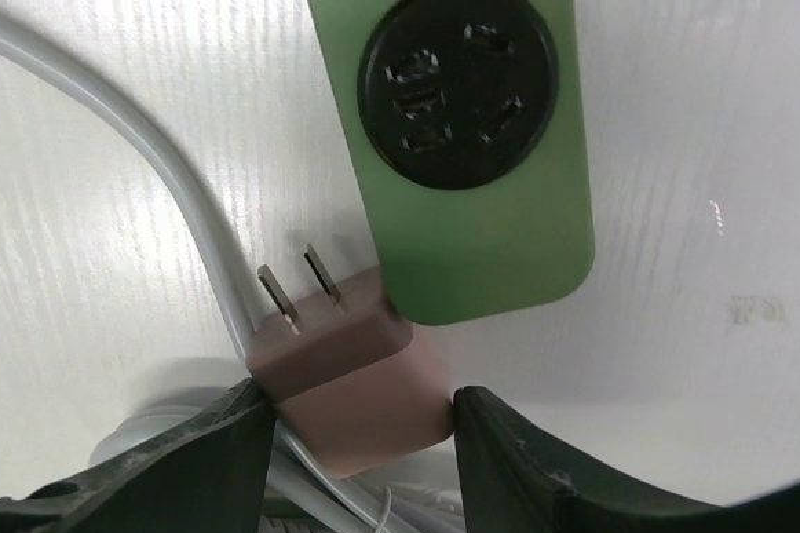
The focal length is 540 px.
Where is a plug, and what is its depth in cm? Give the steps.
Pixel: (353, 375)
Edges: (277, 408), (401, 317)
Span in pixels = sqrt((401 - 277)^2 + (408 - 317)^2) = 154 px
True span: about 3.9 cm
Distance = focal length * true span / span in pixels = 540 * 3.9 / 154 = 13.7 cm
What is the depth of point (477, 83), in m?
0.100
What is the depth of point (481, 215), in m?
0.113
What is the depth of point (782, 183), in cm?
13.7
